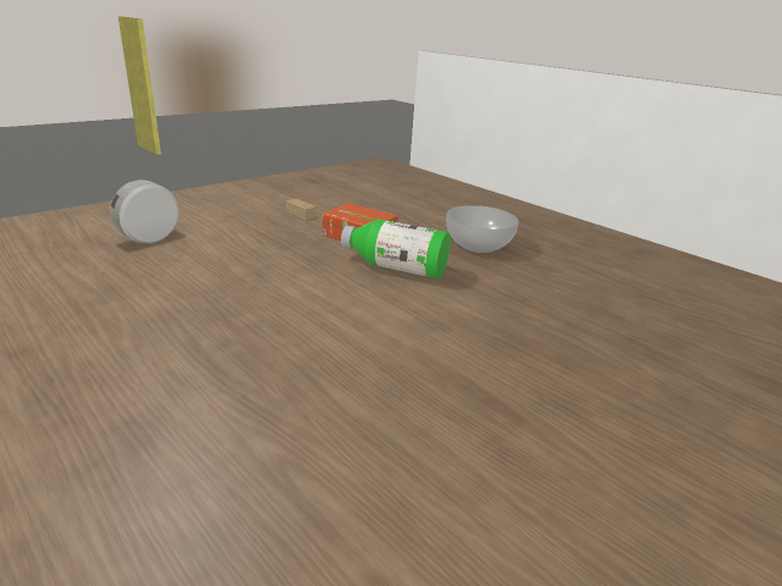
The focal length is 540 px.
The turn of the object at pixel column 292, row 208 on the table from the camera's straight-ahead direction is 47 deg.
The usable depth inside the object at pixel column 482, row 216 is 4.5cm.
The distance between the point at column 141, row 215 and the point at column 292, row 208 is 24.4cm.
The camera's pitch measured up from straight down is 63 deg.
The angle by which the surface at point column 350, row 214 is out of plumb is 89 deg.
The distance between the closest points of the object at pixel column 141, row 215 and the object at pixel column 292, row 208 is 18.5cm.
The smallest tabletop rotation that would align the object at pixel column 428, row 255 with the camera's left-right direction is 21 deg.
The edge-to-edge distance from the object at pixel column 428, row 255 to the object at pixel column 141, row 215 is 24.4cm.
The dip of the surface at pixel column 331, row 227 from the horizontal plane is 90 deg.
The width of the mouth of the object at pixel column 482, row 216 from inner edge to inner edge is 10.2cm.
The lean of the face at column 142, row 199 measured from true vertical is 0 deg.
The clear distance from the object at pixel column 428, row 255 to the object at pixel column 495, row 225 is 5.4cm.
